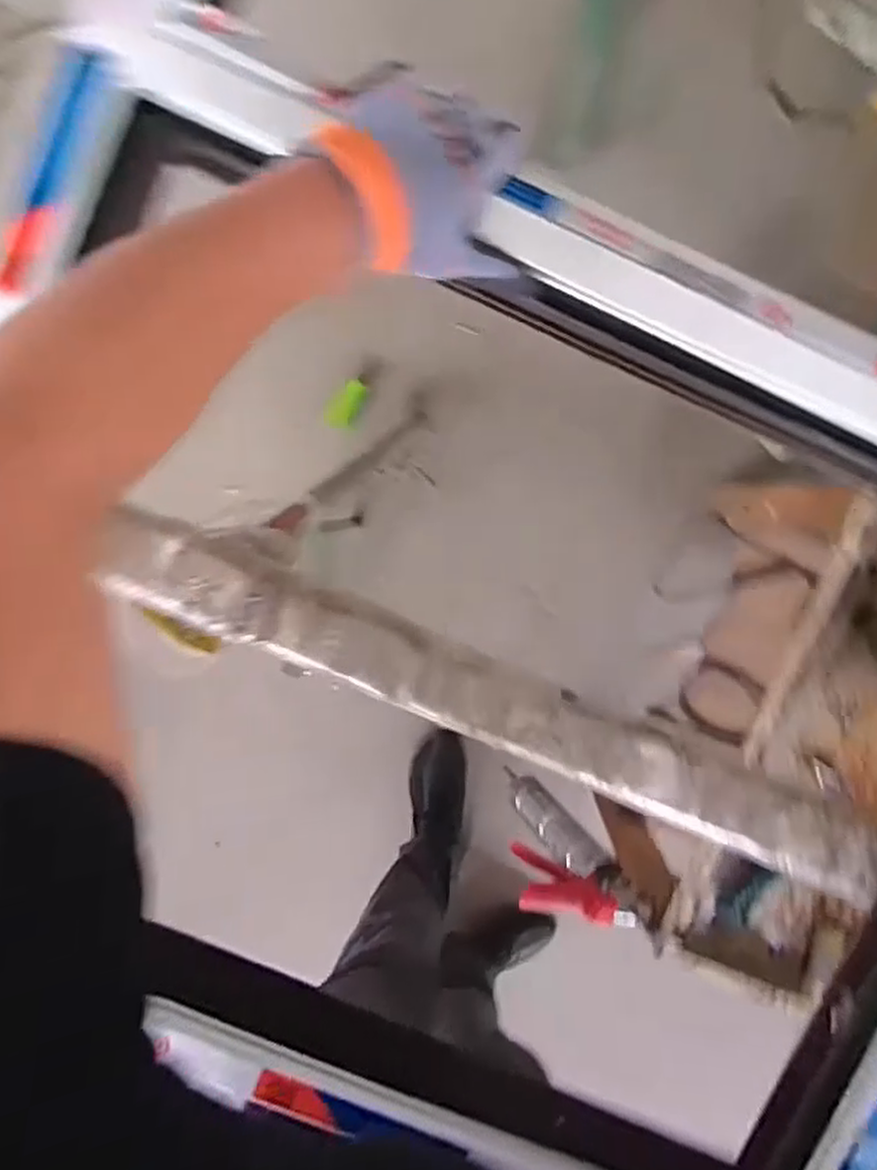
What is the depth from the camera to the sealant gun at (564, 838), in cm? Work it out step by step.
Edges: (508, 785), (641, 925)
True size across the line of sight ≈ 23.6 cm
Size in the image = √((641 - 508)² + (925 - 785)²) = 193 px
Focal length ≈ 740 px
Depth = focal length · true size / size in the image = 740 · 23.6 / 193 = 90.5 cm
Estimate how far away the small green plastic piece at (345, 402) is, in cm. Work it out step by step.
Edges: (362, 376), (330, 426)
True size across the line of sight ≈ 10.0 cm
Size in the image = √((362 - 330)² + (426 - 376)²) = 59 px
Depth = focal length · true size / size in the image = 740 · 10.0 / 59 = 125.4 cm
